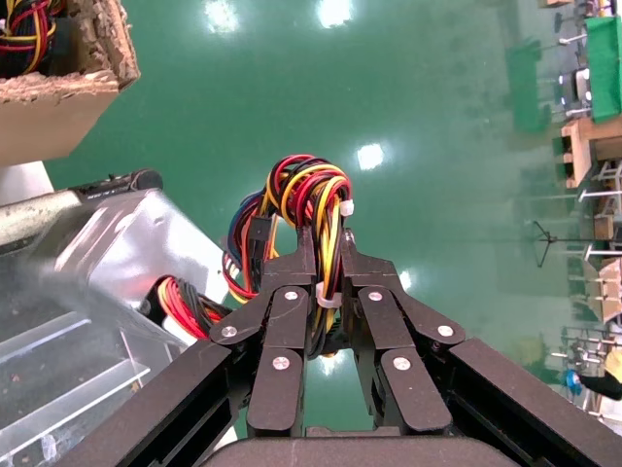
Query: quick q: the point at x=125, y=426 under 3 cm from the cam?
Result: nope
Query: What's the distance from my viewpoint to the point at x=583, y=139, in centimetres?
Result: ~380.7 cm
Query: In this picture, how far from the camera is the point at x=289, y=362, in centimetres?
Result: ~8.7 cm
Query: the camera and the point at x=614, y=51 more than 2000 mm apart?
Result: yep
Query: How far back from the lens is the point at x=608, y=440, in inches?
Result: ~2.8 in
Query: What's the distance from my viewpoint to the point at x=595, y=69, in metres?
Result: ~3.607 m
